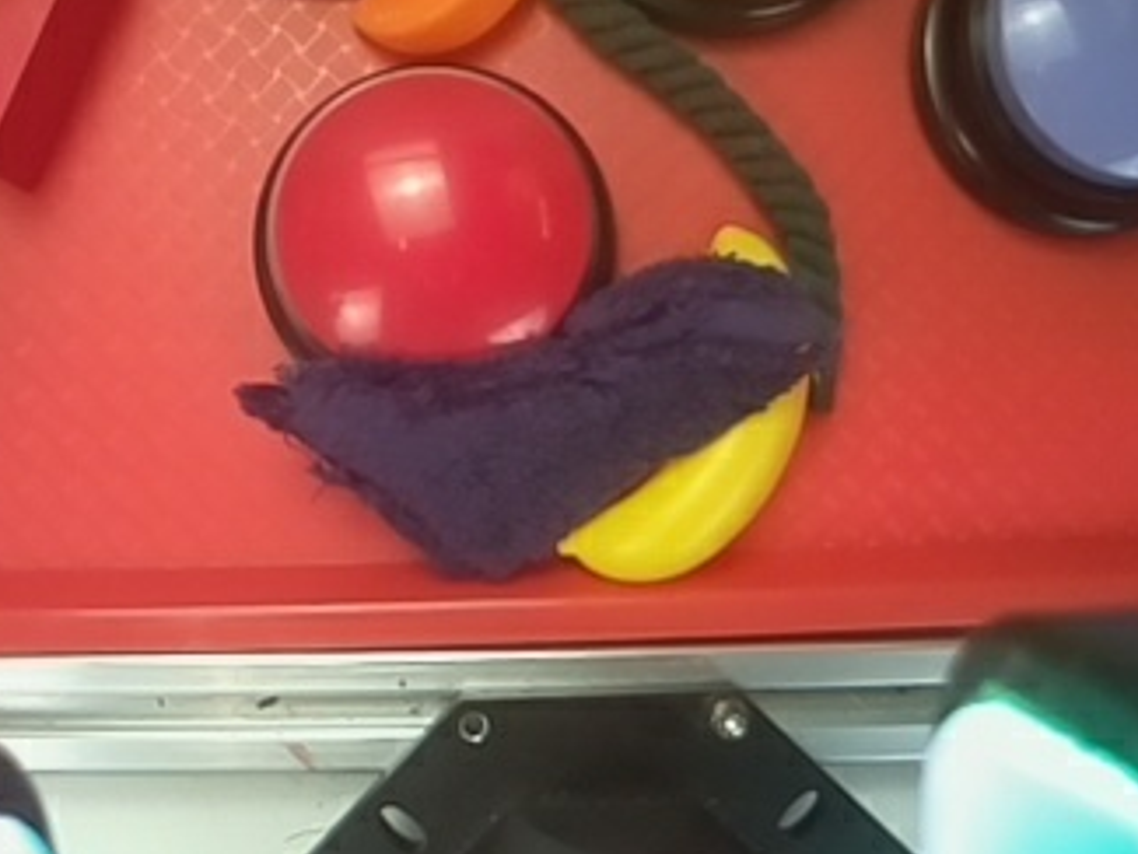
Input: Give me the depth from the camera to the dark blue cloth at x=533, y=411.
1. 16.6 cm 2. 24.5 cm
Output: 2
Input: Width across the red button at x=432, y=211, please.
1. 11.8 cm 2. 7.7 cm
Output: 2
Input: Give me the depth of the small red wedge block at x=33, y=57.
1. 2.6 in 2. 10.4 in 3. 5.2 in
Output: 2
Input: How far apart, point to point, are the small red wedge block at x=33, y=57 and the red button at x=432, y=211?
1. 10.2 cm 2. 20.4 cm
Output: 1
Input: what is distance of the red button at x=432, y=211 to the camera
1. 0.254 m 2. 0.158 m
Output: 1
